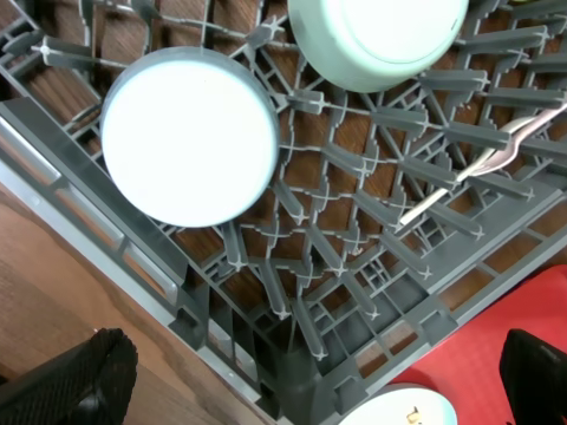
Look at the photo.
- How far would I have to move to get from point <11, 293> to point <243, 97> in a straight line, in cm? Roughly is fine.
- 26 centimeters
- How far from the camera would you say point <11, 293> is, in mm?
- 332 millimeters
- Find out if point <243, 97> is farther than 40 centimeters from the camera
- no
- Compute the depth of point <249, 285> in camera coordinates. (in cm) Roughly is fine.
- 37 centimeters
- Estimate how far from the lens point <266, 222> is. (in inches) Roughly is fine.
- 14 inches
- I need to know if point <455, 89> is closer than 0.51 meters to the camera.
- yes
